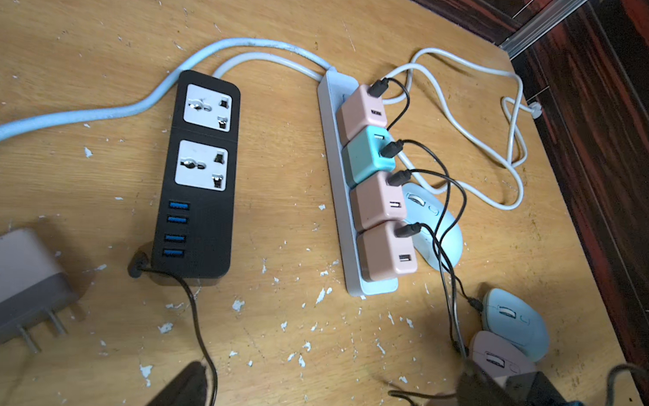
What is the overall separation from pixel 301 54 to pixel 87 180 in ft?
0.815

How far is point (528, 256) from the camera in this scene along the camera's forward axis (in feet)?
1.468

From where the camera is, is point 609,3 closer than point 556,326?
No

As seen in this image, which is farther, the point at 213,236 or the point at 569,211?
the point at 569,211

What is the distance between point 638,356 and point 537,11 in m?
0.663

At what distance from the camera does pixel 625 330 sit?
51.8 centimetres

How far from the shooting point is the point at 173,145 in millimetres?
213

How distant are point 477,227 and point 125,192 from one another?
410 millimetres

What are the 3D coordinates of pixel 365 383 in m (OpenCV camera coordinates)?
(0.036, 0.148, 0.254)

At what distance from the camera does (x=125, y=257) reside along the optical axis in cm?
20.3

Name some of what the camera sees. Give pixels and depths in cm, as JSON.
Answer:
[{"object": "loose charger", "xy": [2, 283], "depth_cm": 15.4}, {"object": "pale blue mouse", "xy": [516, 319], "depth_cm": 33.4}, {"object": "black power strip", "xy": [200, 171], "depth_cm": 21.6}, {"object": "white power strip", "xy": [339, 179], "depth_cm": 28.8}]

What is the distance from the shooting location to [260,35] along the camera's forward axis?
33.3cm

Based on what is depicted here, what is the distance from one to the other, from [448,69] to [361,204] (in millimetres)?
394

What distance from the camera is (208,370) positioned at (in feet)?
0.665

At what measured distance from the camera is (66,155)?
20.6cm

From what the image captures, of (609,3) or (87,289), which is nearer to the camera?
(87,289)

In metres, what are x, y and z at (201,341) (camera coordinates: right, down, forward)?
(-0.087, 0.092, 0.206)

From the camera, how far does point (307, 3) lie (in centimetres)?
39.4
